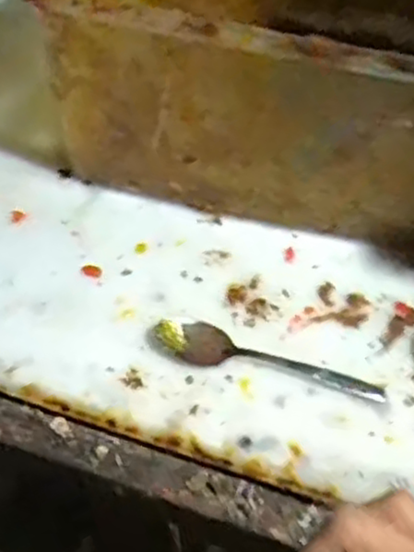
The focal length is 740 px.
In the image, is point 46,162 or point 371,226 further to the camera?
point 46,162

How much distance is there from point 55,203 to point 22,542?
84.7 cm

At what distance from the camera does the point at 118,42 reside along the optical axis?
0.533m

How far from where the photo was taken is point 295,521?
1.613ft

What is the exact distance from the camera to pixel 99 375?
54.4 centimetres

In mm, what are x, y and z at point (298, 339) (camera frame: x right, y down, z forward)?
(71, 49, 569)

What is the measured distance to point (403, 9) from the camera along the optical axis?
2.379 feet

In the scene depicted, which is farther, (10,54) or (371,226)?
(10,54)

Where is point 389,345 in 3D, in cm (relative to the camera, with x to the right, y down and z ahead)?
(14.3, 5.4, 56.8)

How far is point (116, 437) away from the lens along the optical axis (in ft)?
1.716

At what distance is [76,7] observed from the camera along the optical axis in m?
0.517

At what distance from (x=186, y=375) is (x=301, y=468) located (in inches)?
4.28

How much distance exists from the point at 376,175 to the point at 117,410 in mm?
265

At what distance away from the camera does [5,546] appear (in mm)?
1286

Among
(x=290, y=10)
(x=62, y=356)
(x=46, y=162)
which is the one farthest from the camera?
(x=290, y=10)

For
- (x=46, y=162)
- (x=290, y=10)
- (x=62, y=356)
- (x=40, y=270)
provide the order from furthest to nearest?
(x=290, y=10)
(x=46, y=162)
(x=40, y=270)
(x=62, y=356)

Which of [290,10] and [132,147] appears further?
[290,10]

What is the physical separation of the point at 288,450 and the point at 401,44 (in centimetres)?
45.2

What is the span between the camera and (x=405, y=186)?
0.567 meters

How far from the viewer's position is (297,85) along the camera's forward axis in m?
0.522

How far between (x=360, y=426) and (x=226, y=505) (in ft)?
0.362

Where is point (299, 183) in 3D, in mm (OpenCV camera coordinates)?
(76, -76, 603)

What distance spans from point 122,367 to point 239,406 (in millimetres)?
91
